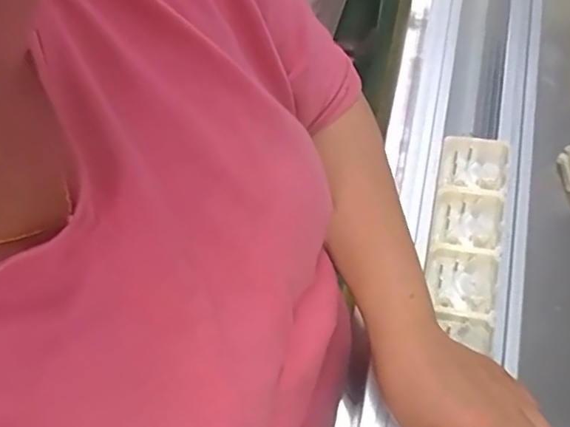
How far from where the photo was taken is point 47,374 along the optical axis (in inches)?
8.27

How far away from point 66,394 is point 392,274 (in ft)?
0.749

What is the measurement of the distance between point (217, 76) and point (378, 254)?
18.0 cm

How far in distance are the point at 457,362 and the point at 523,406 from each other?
47 mm

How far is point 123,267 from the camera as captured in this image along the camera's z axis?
0.781ft

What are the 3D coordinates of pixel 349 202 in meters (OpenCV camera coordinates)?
(0.043, -0.007, 0.399)

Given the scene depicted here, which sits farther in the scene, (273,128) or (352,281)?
(352,281)

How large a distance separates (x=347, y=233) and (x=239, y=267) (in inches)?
5.19

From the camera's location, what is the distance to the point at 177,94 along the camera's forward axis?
0.250m

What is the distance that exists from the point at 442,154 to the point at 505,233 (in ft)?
0.276

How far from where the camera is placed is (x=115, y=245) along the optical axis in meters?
0.236

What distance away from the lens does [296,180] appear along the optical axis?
1.019 ft

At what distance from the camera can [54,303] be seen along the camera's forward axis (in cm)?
21.6

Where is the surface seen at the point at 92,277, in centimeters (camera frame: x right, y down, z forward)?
(-7.5, 2.5, 22.8)

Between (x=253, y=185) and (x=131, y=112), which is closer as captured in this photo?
(x=131, y=112)

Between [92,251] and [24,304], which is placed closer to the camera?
[24,304]

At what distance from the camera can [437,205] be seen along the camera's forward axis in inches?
18.52

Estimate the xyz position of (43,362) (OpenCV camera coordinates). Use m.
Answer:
(-0.087, 0.054, 0.210)

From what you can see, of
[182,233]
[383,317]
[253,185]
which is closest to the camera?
[182,233]

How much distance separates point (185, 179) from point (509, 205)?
29.9 centimetres

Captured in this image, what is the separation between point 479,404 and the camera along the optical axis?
351mm

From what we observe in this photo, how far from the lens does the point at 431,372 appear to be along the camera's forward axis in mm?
359

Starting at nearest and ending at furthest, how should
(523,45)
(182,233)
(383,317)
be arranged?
1. (182,233)
2. (383,317)
3. (523,45)
